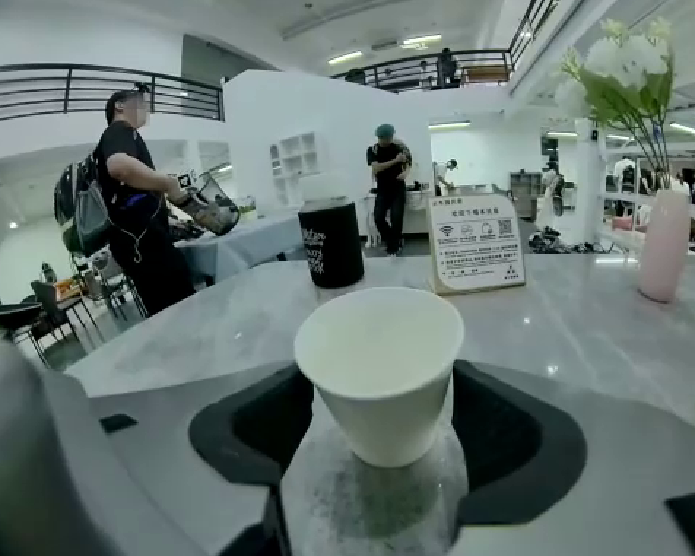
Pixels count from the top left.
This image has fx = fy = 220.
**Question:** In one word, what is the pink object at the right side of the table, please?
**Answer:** Vase

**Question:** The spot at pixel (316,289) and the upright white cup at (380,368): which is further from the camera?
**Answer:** The spot at pixel (316,289).

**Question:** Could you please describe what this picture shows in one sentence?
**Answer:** A gripper is positioned around a white cup on a shiny marbled table, with a black container, a small sign and a pink vase of white flowers nearby, and people standing in a large white room behind.

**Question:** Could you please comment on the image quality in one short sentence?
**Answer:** The image has wide-angle distortion and looks slightly soft, with a cool greenish tint.

